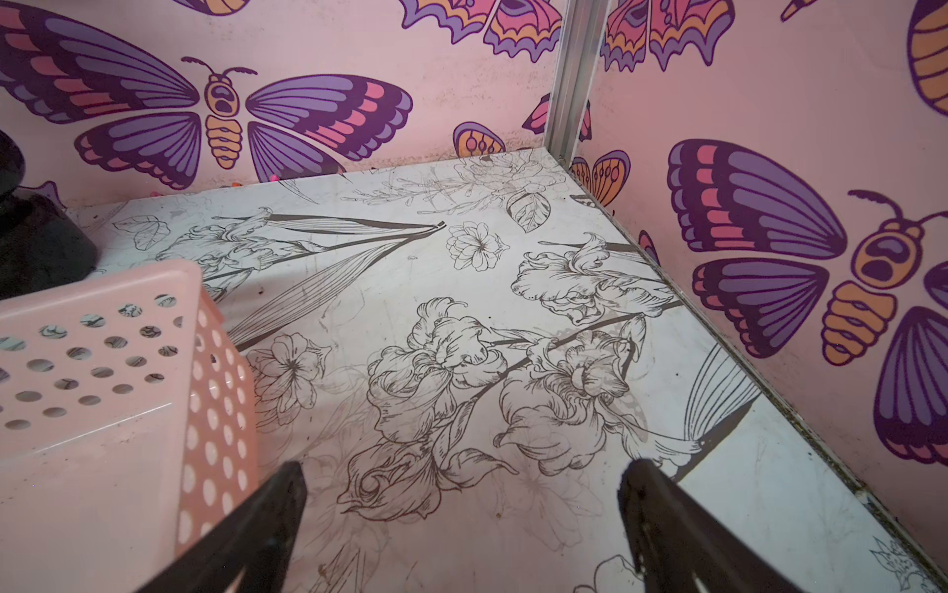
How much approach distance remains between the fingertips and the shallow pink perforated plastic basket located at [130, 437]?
Approximately 2.7 in

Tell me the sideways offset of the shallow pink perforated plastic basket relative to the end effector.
Left: 7.5 in

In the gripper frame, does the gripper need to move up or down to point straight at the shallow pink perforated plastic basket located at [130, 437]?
Down

